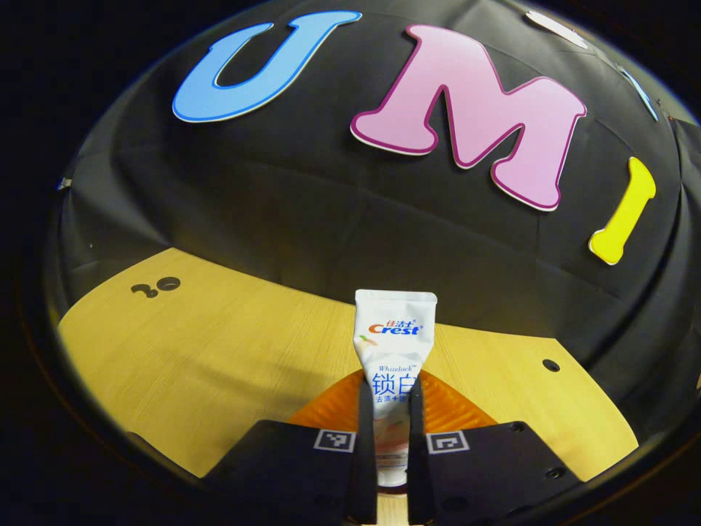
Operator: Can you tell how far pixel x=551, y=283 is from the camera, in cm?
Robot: about 34.6 centimeters
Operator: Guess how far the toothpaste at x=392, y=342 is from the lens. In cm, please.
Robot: about 12.1 centimeters
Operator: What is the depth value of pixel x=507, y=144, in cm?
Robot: about 24.2 centimeters
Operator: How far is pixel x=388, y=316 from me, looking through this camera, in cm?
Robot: about 12.8 centimeters
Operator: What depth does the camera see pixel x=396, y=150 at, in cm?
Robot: about 28.3 centimeters
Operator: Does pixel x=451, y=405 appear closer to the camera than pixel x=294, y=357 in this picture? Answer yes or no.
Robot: yes
